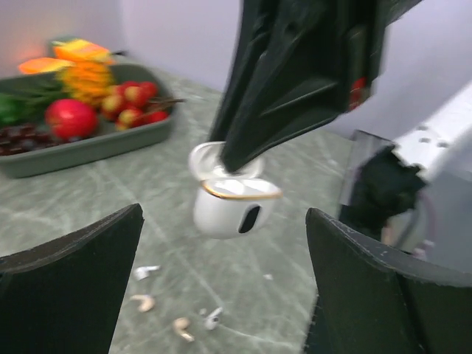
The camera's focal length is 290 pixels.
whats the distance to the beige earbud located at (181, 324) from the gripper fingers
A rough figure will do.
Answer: 27 centimetres
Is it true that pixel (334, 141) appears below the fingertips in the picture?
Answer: no
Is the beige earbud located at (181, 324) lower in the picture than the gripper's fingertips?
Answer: yes
